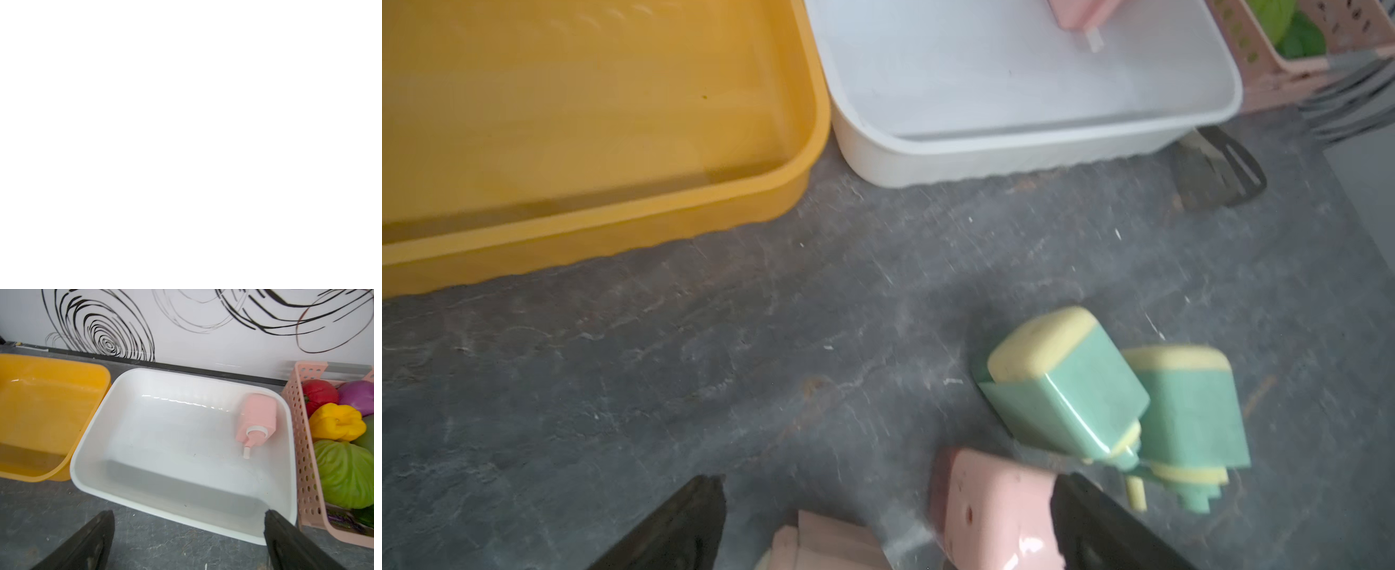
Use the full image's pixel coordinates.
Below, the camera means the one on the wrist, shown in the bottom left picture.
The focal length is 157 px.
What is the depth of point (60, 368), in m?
0.383
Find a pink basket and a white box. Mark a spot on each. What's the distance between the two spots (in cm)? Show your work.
Pink basket: at (309, 484), depth ≈ 23.8 cm
White box: at (75, 468), depth ≈ 25.3 cm
Gap across the image ≈ 36.7 cm
Depth gap = 25.3 − 23.8 = 1.5 cm
Distance = √(gap across the image² + depth gap²) = √(36.7² + 1.5²) = 36.7 cm
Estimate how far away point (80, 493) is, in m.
0.305
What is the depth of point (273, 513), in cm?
8.8
